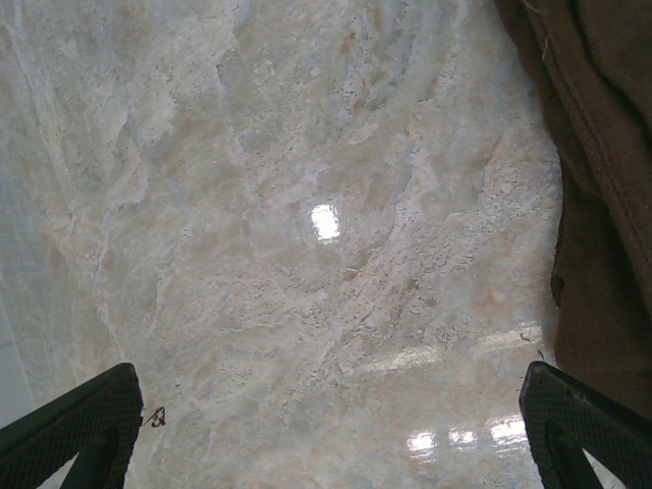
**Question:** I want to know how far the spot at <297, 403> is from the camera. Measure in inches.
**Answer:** 9.5 inches

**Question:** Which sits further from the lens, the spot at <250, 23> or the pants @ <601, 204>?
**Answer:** The spot at <250, 23>

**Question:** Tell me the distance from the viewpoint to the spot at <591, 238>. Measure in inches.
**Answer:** 7.1 inches

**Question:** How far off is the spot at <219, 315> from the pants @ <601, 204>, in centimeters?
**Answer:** 21.3 centimeters

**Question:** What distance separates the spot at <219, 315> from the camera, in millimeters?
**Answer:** 251 millimeters

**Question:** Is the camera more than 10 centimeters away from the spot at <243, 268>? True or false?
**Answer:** True

